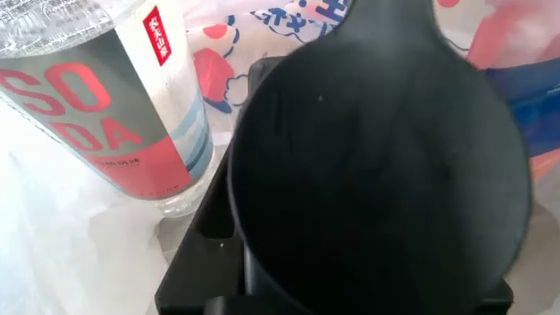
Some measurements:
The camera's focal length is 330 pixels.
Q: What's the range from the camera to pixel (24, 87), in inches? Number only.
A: 2.8
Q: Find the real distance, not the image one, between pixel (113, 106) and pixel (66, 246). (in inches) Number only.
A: 4.8
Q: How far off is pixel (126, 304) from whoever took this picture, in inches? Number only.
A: 6.4
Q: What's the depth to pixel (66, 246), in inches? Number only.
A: 6.7
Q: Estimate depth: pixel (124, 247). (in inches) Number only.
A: 6.9
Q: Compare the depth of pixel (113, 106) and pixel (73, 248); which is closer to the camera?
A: pixel (113, 106)
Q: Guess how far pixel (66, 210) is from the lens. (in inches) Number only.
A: 7.0
